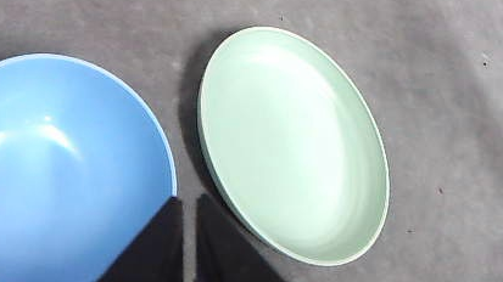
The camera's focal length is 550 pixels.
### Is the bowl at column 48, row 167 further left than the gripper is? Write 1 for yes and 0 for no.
1

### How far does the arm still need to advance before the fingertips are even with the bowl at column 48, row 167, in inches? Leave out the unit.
7.6

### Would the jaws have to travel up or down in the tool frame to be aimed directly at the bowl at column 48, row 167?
down

